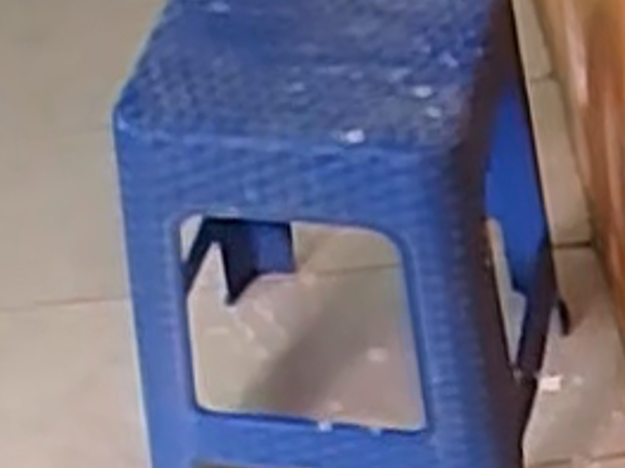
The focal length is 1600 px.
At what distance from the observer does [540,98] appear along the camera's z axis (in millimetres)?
2056

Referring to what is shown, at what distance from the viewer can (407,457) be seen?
1385 millimetres

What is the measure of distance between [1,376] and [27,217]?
0.980 feet

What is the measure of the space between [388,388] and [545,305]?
0.617 feet

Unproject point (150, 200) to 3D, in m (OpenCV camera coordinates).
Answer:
(-0.127, -0.026, 1.283)

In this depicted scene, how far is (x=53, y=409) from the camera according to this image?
1691 mm

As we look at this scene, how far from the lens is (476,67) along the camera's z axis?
125.4 centimetres

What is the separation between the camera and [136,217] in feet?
4.25

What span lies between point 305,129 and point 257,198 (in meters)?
0.07

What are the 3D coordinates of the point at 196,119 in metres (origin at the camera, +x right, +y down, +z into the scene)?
(-0.091, -0.090, 1.277)

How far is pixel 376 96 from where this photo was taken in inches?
50.03

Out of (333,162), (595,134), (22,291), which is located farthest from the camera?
(22,291)

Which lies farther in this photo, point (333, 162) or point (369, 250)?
point (369, 250)

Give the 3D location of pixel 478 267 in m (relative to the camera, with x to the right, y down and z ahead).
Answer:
(0.136, 0.027, 1.307)

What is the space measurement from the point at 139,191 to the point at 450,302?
266 mm

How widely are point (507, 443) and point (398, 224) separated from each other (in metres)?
0.27

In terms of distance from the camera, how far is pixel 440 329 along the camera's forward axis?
1.32 meters

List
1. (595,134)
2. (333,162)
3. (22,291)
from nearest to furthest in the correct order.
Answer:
1. (333,162)
2. (595,134)
3. (22,291)

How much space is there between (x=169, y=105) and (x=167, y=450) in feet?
1.11

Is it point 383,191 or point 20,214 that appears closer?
point 383,191

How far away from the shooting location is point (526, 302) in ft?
5.46

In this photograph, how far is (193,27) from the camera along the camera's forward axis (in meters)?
1.37

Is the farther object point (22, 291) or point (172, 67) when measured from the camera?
point (22, 291)
